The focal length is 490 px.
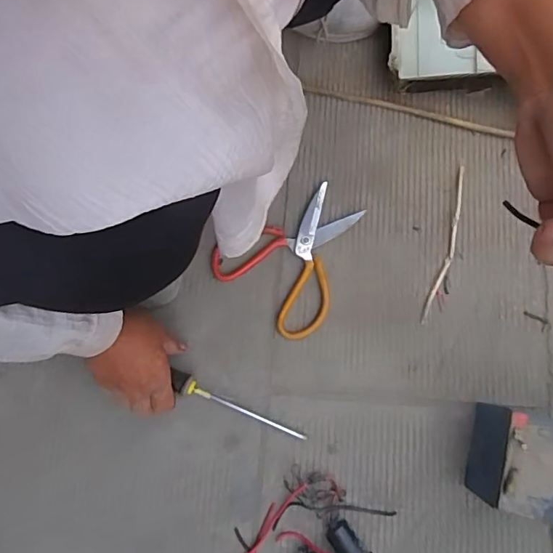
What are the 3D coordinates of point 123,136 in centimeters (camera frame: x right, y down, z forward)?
(-6.0, -5.6, 19.5)

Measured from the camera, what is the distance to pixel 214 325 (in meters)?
0.61

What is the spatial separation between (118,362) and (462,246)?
0.43m

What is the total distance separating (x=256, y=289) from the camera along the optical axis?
628 millimetres

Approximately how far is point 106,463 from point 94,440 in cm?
3.2

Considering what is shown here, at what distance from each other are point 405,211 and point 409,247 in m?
0.05

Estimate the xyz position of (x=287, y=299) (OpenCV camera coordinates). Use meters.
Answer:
(0.015, 0.028, 0.620)

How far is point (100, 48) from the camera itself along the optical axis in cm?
17.6

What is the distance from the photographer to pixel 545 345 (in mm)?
598

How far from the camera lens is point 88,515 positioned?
1.939 feet

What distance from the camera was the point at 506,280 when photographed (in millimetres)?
615

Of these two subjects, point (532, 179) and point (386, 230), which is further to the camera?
point (386, 230)

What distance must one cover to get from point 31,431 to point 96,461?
81 mm

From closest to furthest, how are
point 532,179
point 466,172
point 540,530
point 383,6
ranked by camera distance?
point 532,179, point 383,6, point 540,530, point 466,172

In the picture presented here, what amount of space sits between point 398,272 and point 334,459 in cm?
24.0

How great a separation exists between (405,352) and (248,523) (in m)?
0.27

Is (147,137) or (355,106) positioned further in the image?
(355,106)

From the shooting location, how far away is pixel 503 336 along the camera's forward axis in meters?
0.61

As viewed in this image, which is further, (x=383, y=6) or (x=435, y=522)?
(x=435, y=522)

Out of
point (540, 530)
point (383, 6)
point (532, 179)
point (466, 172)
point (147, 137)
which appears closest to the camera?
point (147, 137)

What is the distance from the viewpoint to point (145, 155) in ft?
0.67

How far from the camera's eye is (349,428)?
59.6 cm

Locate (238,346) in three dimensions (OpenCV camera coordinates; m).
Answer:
(-0.045, 0.086, 0.615)
